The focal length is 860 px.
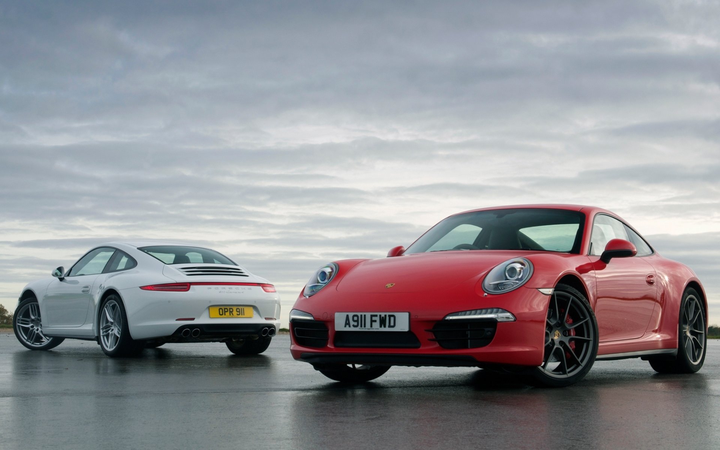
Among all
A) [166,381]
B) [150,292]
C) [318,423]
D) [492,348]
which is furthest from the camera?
[150,292]

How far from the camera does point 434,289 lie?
20.3 ft

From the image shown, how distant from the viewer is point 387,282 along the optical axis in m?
6.48

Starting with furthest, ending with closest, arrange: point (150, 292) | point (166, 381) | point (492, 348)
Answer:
point (150, 292) → point (166, 381) → point (492, 348)

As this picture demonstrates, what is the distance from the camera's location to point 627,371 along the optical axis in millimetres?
8992

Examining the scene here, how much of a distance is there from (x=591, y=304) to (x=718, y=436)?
2378mm

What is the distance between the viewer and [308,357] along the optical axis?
663 cm

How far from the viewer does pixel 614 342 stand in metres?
7.11

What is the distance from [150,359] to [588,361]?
5.54 m

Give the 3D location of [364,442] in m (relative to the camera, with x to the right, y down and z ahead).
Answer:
(0.02, 1.09, 4.28)

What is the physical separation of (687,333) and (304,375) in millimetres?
3865

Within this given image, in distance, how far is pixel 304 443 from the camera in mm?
4250

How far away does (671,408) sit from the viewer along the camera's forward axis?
5.64 metres

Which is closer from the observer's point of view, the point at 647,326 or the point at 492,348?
the point at 492,348

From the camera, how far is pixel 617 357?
23.8 ft

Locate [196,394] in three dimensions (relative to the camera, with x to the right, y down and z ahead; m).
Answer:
(-1.21, 1.26, 6.33)

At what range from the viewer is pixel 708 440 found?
4406 mm

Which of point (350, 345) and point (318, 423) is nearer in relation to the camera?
point (318, 423)

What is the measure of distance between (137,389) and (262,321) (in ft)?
12.5

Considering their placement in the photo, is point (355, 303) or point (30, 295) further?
point (30, 295)

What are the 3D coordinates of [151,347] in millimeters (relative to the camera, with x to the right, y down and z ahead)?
(-3054, 1795, 12539)

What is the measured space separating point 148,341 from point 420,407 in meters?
5.44

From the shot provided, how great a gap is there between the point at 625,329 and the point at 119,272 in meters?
6.24
